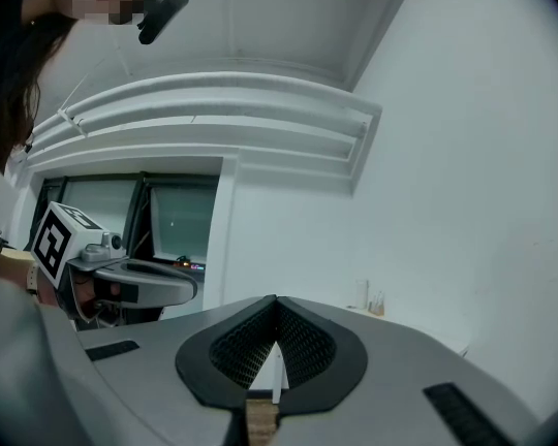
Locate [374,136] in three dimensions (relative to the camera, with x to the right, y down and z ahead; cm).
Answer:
(64.4, -57.5, 87.0)

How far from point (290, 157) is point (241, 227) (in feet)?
2.182

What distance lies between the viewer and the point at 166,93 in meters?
0.815

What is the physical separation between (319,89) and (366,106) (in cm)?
32.3

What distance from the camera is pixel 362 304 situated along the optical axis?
34.05 inches

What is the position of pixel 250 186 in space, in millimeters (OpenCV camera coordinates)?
(-200, -259, 1072)

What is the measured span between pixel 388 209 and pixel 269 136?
0.981 m

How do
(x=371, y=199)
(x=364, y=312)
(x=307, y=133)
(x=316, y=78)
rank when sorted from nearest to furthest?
1. (x=364, y=312)
2. (x=371, y=199)
3. (x=307, y=133)
4. (x=316, y=78)

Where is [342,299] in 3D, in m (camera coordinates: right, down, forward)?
(0.447, 0.545, 1.001)

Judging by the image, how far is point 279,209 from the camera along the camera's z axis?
106.8 centimetres

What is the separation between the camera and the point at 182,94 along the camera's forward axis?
84.3cm

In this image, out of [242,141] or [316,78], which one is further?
[316,78]

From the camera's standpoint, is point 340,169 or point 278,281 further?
point 340,169

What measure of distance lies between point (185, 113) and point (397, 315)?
1.744 metres

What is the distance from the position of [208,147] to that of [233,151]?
0.202 m

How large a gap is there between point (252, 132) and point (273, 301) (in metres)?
1.250

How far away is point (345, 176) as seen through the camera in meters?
1.209

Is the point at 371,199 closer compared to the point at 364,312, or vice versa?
the point at 364,312

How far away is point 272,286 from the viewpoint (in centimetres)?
96.0

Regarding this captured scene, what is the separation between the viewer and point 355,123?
37.18 inches

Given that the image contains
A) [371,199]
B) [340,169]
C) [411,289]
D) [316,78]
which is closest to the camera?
[411,289]

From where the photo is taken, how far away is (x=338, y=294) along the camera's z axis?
1005 millimetres

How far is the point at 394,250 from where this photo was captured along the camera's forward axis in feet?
2.333
